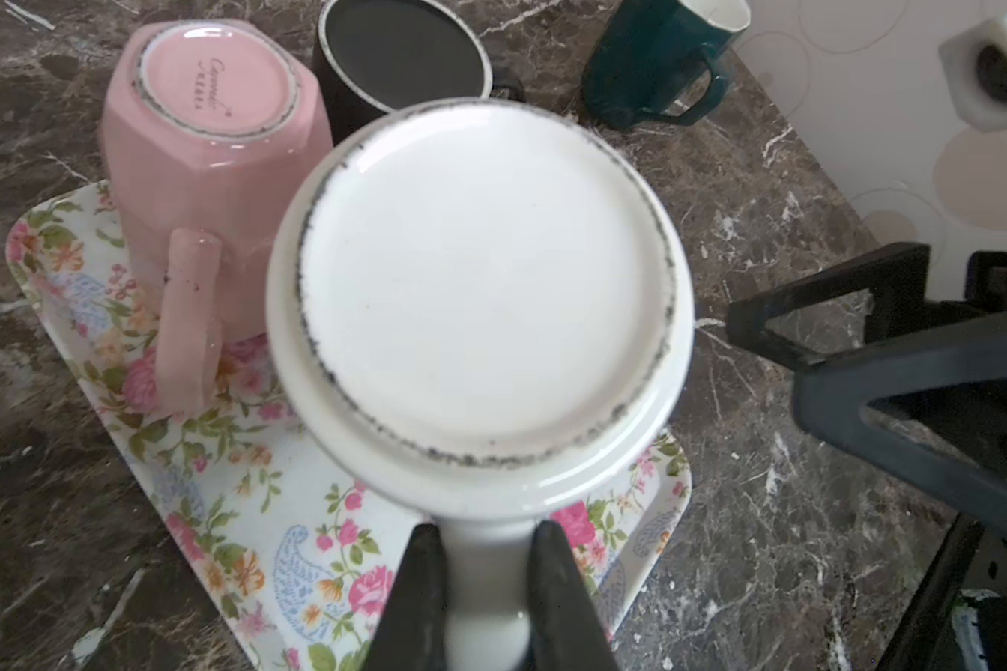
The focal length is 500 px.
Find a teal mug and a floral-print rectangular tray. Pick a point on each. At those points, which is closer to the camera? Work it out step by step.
Teal mug: at (681, 13), depth ≈ 32.8 cm
Floral-print rectangular tray: at (291, 544), depth ≈ 20.9 cm
Compare the depths: 20.9 < 32.8
Closer: floral-print rectangular tray
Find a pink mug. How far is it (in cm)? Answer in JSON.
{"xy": [212, 126], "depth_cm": 15.5}
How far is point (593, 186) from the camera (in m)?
0.086
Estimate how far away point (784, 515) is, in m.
0.321
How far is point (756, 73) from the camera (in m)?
0.639
